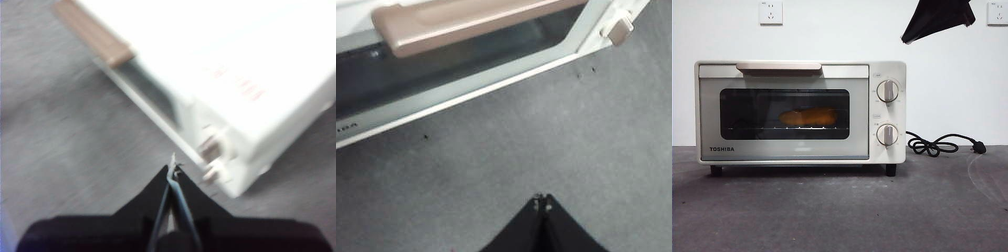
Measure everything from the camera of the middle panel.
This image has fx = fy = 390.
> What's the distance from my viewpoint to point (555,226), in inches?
I'd estimate 4.1 inches.
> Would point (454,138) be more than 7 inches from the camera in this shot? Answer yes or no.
Yes
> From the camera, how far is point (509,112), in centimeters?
I'd say 42.9 centimeters.
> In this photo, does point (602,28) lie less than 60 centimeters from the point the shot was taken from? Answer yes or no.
Yes
